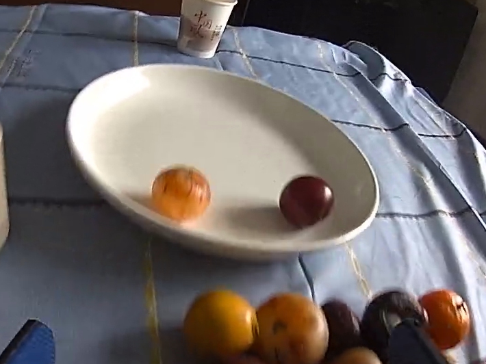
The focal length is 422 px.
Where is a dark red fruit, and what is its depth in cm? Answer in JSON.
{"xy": [306, 200], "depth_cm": 29.3}
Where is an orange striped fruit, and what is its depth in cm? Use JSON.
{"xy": [180, 192], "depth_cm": 26.4}
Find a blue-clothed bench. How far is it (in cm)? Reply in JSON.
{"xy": [63, 257], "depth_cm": 24.7}
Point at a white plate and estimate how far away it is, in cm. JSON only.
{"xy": [159, 100], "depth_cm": 39.1}
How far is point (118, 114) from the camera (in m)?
0.35
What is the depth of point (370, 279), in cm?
30.3
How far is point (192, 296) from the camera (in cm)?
25.3
